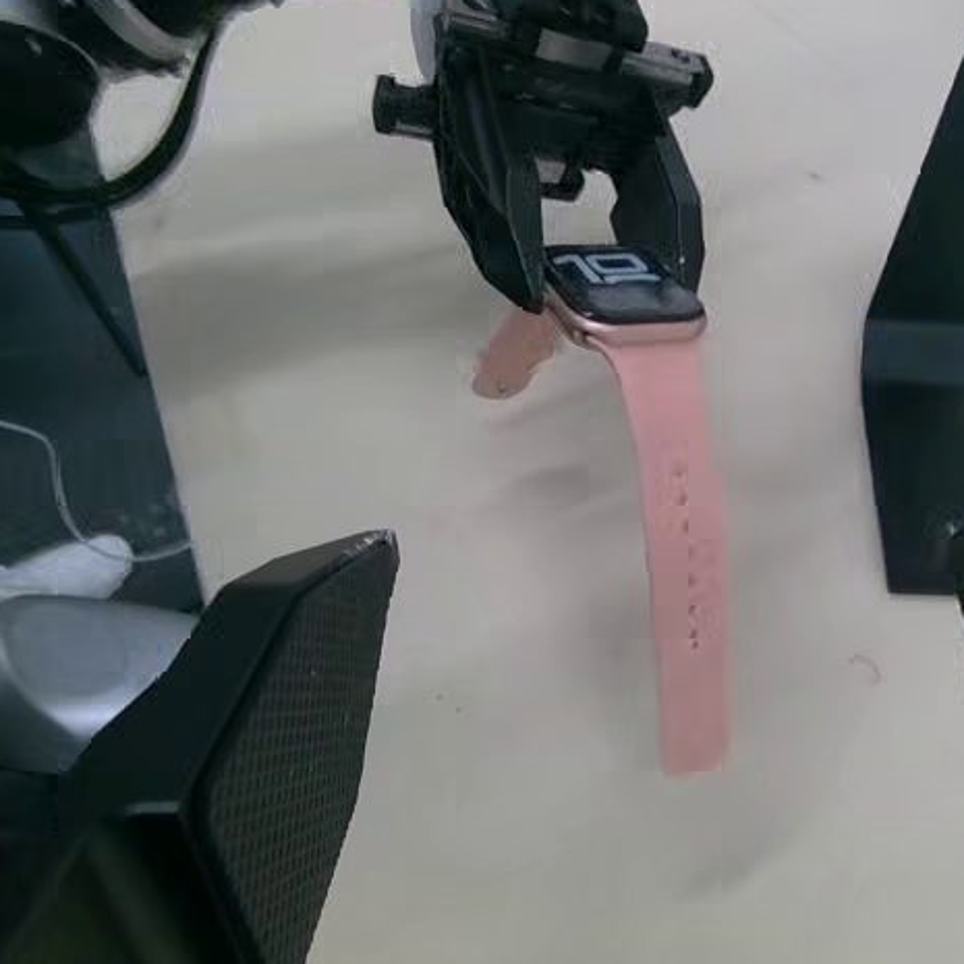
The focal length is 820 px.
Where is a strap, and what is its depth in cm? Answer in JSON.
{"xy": [660, 378], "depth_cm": 18.5}
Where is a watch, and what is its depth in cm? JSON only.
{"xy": [614, 301], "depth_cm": 18.7}
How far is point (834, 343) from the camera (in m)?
0.345
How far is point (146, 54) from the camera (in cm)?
25.8
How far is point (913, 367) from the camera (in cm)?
32.0
